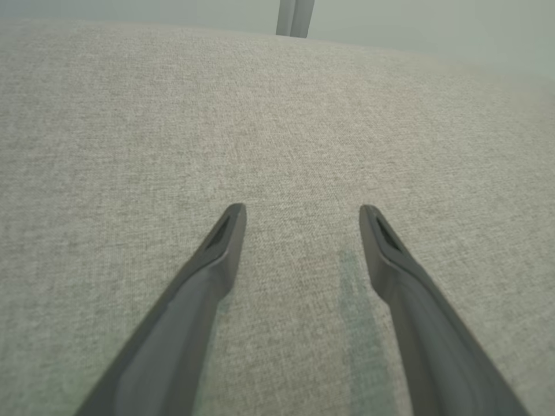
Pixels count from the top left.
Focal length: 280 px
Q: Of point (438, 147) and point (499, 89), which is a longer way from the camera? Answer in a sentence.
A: Point (499, 89) is more distant.
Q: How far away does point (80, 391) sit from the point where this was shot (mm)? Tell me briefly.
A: Maybe 75mm.
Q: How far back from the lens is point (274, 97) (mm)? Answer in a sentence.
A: It's about 180mm away.
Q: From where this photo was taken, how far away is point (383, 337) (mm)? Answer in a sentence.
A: That's 96mm.
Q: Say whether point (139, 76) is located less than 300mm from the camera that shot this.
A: yes
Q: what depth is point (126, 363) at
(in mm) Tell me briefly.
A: Estimated at 56mm.
